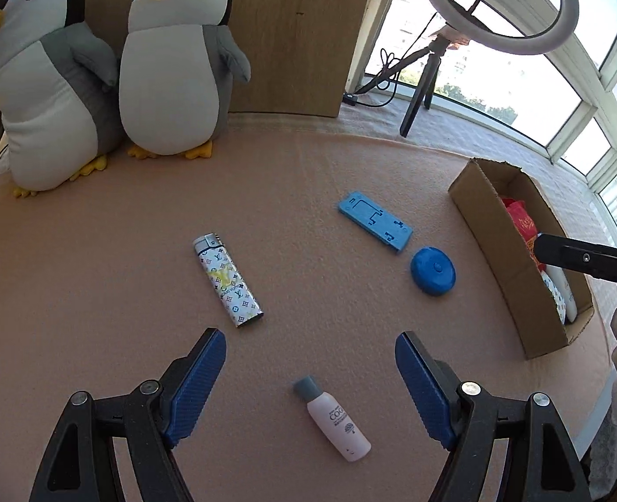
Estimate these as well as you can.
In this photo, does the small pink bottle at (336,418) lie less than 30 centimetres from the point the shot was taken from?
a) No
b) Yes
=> b)
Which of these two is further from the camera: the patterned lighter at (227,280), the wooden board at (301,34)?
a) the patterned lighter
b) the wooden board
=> b)
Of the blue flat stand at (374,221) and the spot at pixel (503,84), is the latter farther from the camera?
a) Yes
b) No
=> a)
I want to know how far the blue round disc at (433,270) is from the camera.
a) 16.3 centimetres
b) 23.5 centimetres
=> b)
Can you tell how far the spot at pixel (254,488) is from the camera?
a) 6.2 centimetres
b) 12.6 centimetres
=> b)
